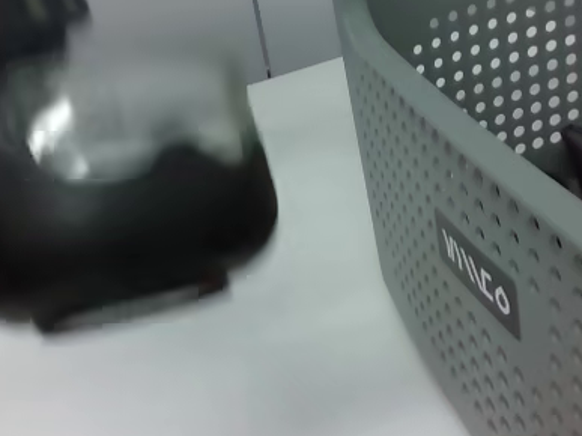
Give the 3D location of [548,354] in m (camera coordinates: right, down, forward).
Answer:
(0.072, 0.038, 0.262)

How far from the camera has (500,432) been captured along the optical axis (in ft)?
1.05

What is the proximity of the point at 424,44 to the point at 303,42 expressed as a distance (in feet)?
1.22

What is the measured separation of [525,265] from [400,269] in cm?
14.6

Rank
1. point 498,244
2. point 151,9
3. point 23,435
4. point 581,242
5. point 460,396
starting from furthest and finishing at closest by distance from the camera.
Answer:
1. point 151,9
2. point 23,435
3. point 460,396
4. point 498,244
5. point 581,242

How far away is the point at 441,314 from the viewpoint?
1.148 feet

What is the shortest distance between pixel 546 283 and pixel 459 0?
0.729 feet

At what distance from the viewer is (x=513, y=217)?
0.25m

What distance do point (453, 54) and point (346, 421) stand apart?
182 millimetres

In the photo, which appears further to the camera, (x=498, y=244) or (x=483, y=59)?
(x=483, y=59)

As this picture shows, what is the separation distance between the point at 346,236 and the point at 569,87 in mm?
139

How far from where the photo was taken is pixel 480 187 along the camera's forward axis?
0.27 metres

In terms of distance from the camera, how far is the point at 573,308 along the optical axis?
0.24 metres

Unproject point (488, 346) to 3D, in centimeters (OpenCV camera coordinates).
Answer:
(6.5, 4.2, 30.6)

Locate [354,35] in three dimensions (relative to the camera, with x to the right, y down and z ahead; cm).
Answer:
(2.3, -6.7, 33.4)

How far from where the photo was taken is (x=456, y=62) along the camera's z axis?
44.6 cm

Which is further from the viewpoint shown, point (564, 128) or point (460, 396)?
point (564, 128)

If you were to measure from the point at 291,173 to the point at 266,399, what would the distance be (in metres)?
0.20

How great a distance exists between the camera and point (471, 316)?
1.024 ft

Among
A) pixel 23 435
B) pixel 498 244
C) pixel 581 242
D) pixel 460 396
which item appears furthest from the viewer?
pixel 23 435

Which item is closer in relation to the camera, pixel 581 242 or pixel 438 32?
pixel 581 242

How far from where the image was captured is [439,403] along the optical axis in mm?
393

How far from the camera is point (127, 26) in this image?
756 mm
